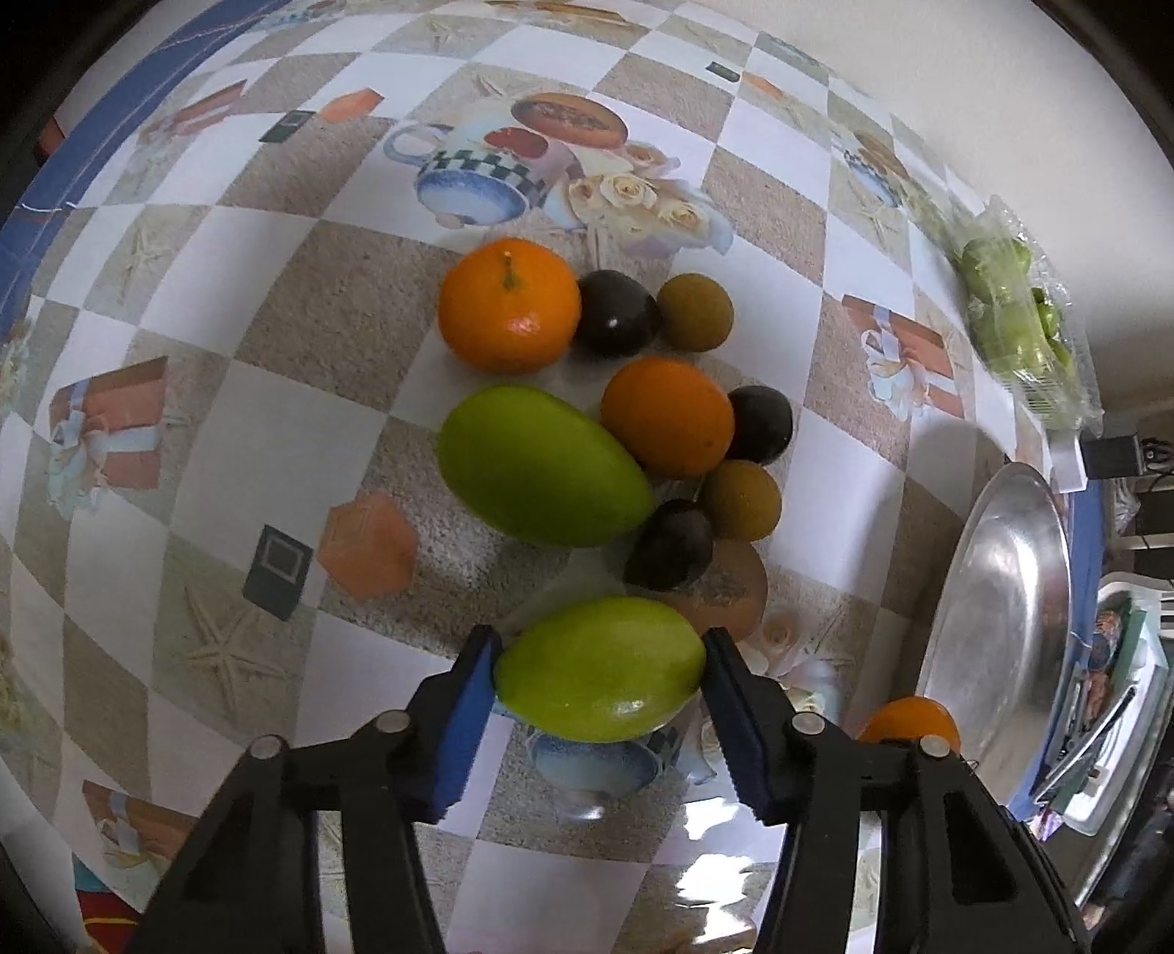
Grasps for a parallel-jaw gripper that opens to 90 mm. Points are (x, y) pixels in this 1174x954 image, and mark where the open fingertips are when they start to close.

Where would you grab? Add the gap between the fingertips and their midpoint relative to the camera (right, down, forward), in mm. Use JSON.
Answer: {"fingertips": [[431, 418], [718, 504]], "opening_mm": 88, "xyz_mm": [-4, -15, 126]}

